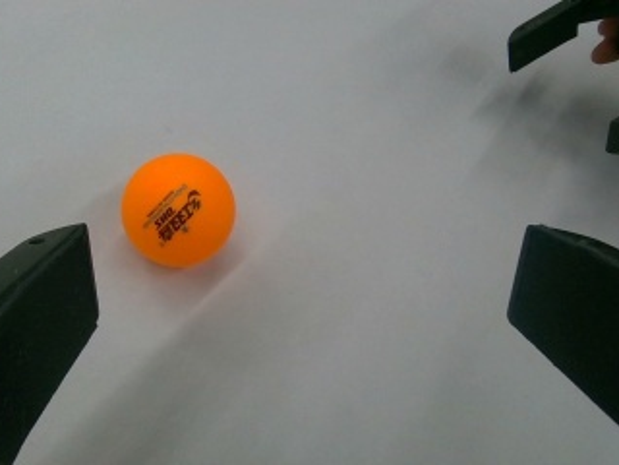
**Check whether the width of the ball is under 3.7in. Yes or no?**
yes

